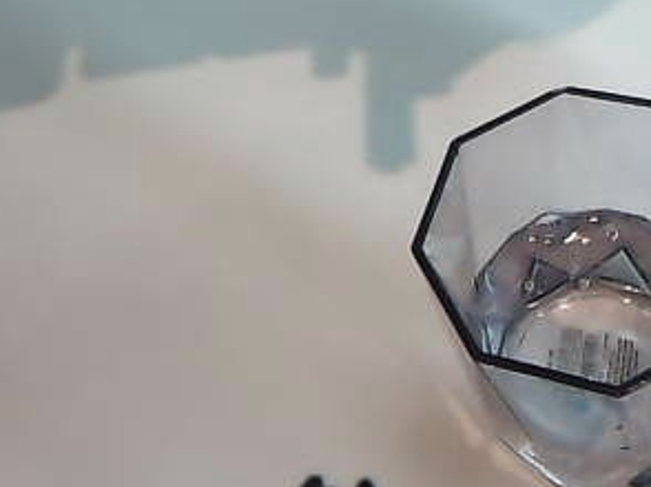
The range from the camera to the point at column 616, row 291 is 31.1 centimetres.
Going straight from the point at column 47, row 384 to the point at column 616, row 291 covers 19.1 centimetres.
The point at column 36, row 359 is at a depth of 36.3 centimetres.
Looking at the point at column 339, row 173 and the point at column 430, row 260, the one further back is the point at column 339, row 173.
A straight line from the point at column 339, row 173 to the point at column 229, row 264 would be 5.1 centimetres long.
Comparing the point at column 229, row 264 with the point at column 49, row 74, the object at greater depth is the point at column 49, row 74.
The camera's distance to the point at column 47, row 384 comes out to 35.7 centimetres.
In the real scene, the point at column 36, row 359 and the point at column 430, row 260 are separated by 17.7 centimetres, point to point.
